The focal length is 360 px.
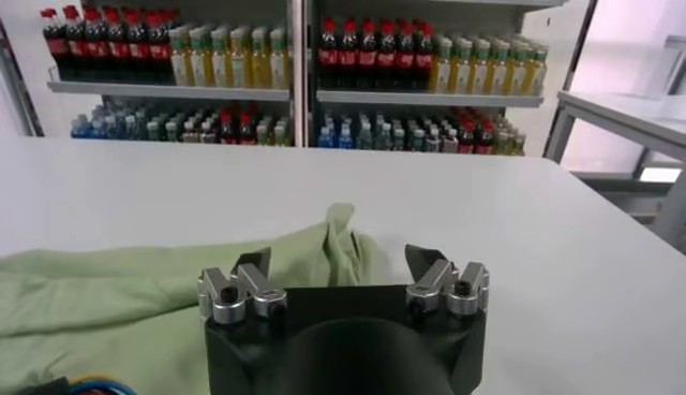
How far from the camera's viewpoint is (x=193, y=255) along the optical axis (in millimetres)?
334

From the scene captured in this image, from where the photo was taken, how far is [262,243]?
35.2cm

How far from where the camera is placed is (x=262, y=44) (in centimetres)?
129.9

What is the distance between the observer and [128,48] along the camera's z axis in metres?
1.281

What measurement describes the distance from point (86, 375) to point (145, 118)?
4.805 ft

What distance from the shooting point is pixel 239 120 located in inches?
57.41

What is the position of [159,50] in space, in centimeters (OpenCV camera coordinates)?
(-68.6, -55.0, 129.0)

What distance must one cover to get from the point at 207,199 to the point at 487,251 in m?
0.327

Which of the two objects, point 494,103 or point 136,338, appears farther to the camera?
point 494,103

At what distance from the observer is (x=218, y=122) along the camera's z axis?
147.3cm

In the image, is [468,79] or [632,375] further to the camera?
[468,79]

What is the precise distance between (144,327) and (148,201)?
0.208 metres

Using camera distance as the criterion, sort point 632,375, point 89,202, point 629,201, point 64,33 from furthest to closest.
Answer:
point 629,201 > point 64,33 > point 89,202 > point 632,375

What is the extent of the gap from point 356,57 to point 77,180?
42.61 inches

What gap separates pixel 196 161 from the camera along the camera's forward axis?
531 mm

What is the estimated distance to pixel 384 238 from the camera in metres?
0.377

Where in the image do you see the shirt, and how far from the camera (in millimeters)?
(162, 291), 283 millimeters

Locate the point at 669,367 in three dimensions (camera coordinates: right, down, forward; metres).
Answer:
(0.230, 0.118, 0.252)
